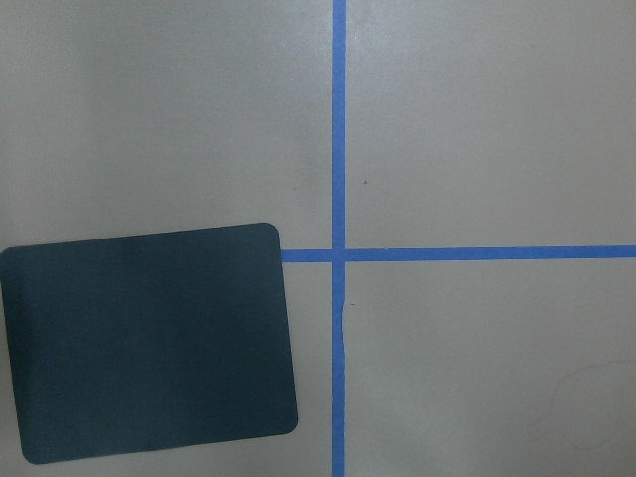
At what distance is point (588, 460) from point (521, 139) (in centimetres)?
26.9

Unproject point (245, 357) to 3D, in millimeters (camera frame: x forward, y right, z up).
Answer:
(353, -56, -93)

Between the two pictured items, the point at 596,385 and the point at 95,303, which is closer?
the point at 95,303

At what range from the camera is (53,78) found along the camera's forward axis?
33.9cm

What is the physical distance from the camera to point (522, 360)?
0.37 m

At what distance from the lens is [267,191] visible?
35.2 centimetres

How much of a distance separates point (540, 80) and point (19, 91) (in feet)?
1.31

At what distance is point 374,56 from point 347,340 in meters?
0.22

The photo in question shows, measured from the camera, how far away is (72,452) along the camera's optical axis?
0.35m

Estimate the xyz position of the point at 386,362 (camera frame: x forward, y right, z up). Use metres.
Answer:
(0.362, 0.053, -0.099)

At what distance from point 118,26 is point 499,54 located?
29.3 cm

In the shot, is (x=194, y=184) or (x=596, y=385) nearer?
(x=194, y=184)

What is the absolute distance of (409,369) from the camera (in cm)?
36.3

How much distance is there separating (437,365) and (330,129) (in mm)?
204

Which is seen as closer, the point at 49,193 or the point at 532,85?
the point at 49,193

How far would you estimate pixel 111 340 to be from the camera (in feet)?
1.14

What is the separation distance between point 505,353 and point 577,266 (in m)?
0.09

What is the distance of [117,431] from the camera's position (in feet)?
1.14

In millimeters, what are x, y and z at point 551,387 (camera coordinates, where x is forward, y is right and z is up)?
(372, 189, -122)

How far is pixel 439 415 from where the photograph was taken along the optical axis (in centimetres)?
36.6

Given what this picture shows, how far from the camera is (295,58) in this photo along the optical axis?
351 millimetres
